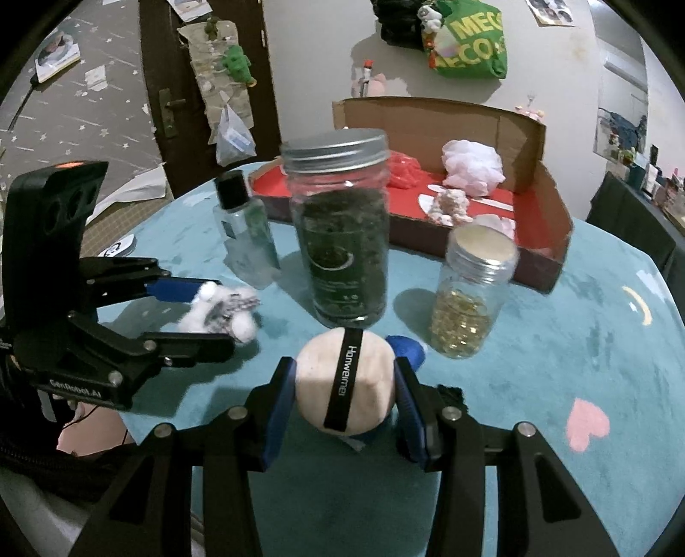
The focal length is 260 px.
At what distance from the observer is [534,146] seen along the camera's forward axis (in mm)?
276

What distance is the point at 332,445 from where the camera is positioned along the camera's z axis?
12.9 centimetres

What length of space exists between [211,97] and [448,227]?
4.418 feet

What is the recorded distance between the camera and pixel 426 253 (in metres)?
0.242

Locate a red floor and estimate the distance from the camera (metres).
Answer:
(415,203), 0.315 metres

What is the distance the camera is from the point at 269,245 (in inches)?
8.41

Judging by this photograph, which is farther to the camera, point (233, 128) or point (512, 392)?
point (233, 128)

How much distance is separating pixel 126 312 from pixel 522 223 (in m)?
0.490

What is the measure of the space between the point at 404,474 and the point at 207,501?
0.107m

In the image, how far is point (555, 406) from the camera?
12.0 centimetres

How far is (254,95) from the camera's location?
1.107m

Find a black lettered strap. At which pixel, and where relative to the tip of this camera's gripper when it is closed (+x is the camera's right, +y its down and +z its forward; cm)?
(344, 385), offset (0.0, 0.1, -2.2)

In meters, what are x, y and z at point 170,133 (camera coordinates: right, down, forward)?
(-0.789, -0.749, 0.829)

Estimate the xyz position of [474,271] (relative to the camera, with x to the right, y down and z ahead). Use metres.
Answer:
(0.065, -0.013, 0.118)

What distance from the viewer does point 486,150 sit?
0.296 meters

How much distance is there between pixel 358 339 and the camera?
4.86 inches

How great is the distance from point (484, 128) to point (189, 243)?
478 millimetres

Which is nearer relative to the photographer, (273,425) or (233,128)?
(273,425)

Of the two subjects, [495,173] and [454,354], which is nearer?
[454,354]
